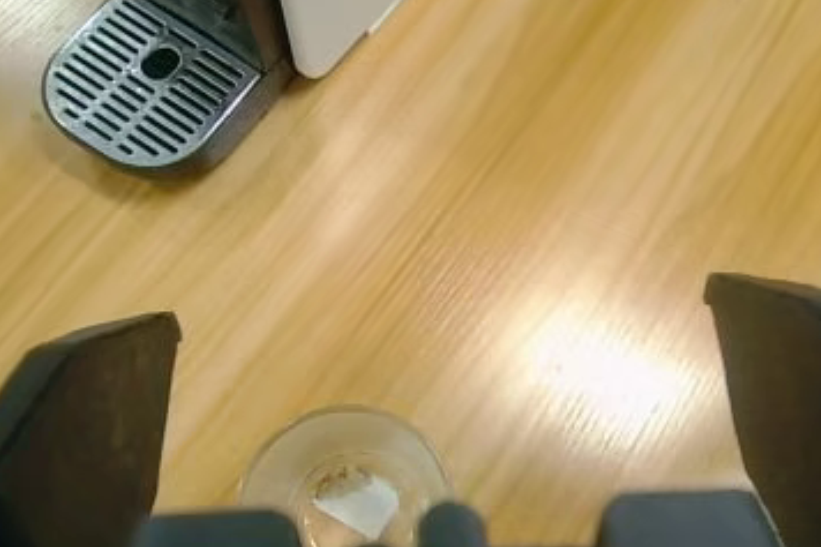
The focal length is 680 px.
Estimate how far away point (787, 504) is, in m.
0.094
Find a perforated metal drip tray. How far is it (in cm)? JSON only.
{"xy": [153, 95], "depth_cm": 31.4}
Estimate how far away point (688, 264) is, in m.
0.341
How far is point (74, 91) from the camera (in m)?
0.312
